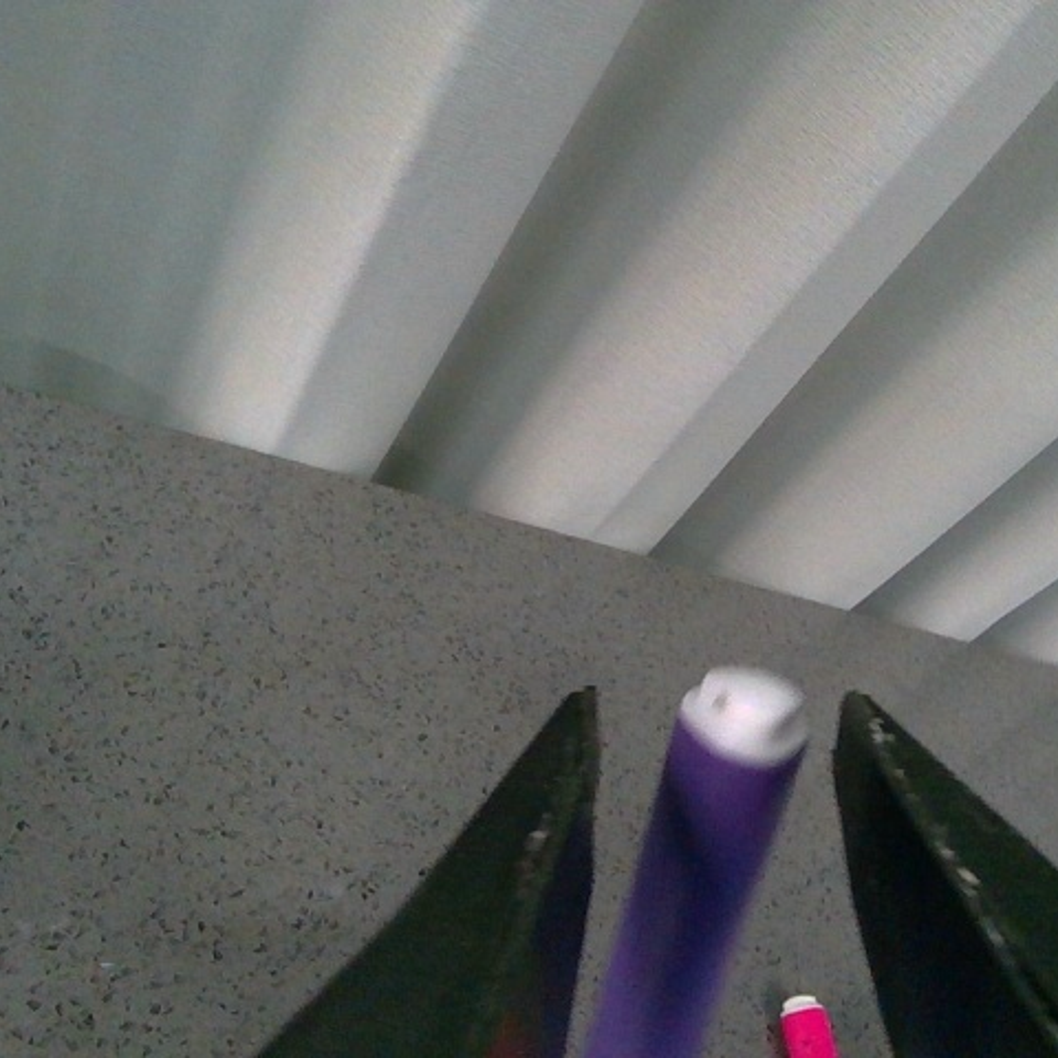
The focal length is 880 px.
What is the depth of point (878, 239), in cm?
35.1
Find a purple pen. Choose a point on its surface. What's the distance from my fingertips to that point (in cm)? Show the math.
Where the fingertips would meet: pixel (706, 726), depth ≈ 10.2 cm
Purple pen: pixel (741, 728), depth ≈ 9.3 cm
Forward = object depth - fingertip depth = 9.3 - 10.2 = -0.9 cm
Right of the fingertips ≈ 0.3 cm
Down from the fingertips ≈ -0.2 cm
Straight-line distance = √(forward² + right² + down²) = √((-0.9)² + 0.3² + (-0.2)²) = 1.0 cm
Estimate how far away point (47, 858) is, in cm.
21.5
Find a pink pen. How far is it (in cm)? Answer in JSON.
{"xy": [803, 1015], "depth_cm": 29.8}
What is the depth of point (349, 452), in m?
0.38
